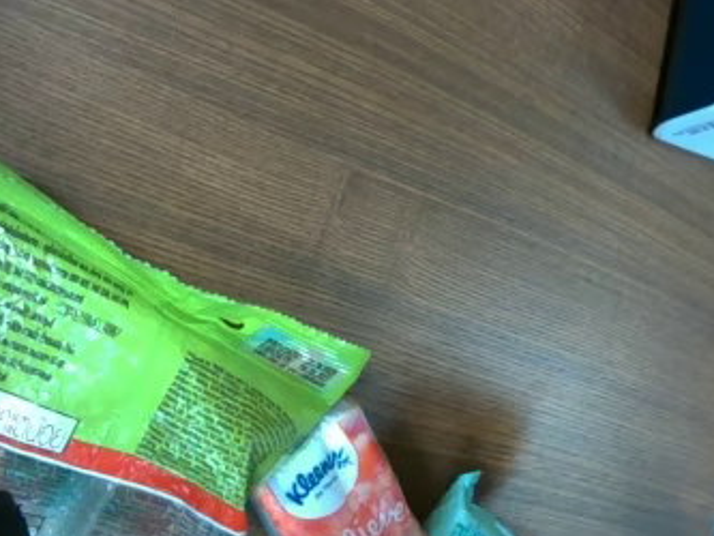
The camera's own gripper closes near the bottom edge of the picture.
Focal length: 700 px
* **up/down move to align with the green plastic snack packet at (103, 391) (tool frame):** Down 49 mm
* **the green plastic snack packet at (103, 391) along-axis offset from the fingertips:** 102 mm
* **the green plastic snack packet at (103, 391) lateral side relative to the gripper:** Left
